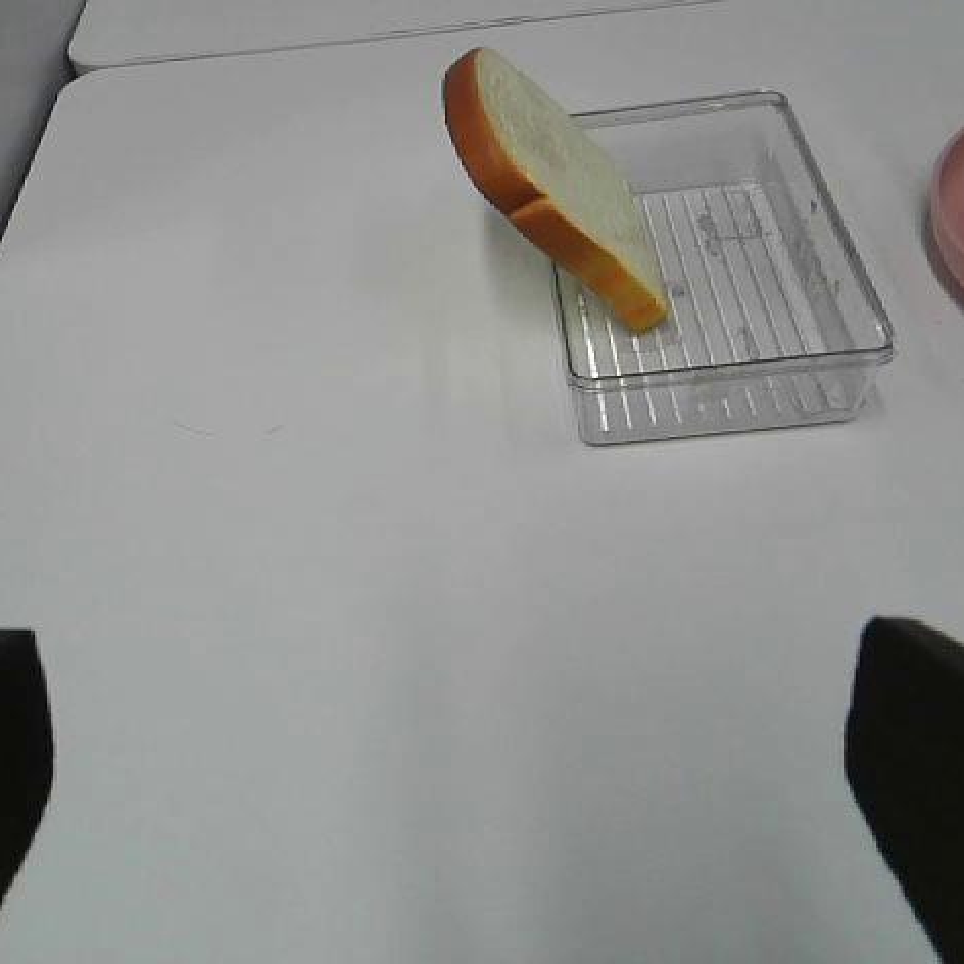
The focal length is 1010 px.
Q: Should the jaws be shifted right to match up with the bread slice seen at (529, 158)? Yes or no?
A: yes
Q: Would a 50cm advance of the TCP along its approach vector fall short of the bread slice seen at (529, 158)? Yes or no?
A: no
